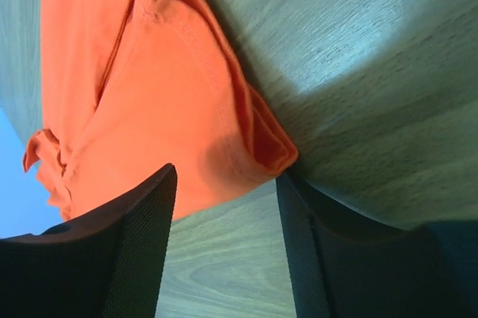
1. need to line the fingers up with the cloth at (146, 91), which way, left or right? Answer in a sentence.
Relative to my fingers, the cloth at (146, 91) is on my left.
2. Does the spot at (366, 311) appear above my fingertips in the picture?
No.
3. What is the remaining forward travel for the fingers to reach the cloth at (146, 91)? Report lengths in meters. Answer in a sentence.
The gripper's remaining advance to be level with the cloth at (146, 91) is 0.058 meters.
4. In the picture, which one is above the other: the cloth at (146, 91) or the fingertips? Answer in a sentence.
The cloth at (146, 91) appears above the fingertips in the picture.
